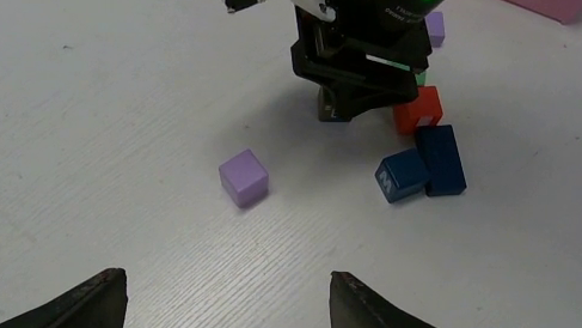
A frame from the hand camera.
(1) Measure how far the light purple cube near <244, 176> is from the gripper's fingertips. [cm] Number only.
Solution: 23.1
(2) The blue cube near <400, 175>, left or right of the fingertips, and how much, in cm?
Solution: right 12.9
(3) How far does the hand need to go straight ahead to be even with the blue cube near <400, 175>, in cm? Number only.
Solution: 18.6
